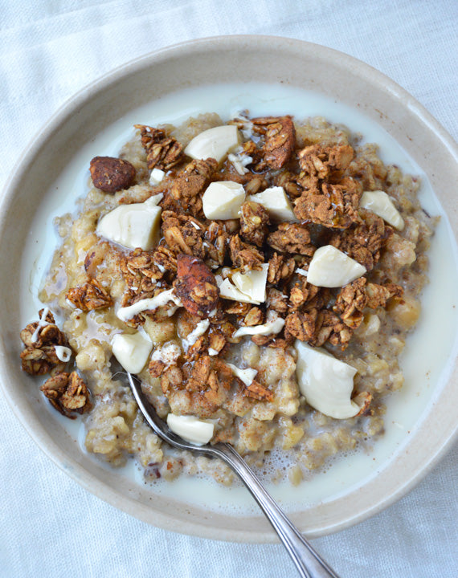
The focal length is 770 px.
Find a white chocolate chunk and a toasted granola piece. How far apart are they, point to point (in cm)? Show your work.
White chocolate chunk: at (325, 381), depth: about 27.9 cm
Toasted granola piece: at (330, 204), depth: about 27.6 cm
Gap in the image plane: about 6.4 cm
Depth gap = 27.9 - 27.6 = 0.3 cm
Total distance = sqrt(gap in the image plane^2 + depth gap^2) = sqrt(6.4^2 + 0.3^2) = 6.4 cm
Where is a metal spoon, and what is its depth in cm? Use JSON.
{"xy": [254, 486], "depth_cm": 27.1}
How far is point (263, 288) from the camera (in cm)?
27.8
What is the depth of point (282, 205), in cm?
28.2
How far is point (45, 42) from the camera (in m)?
0.340
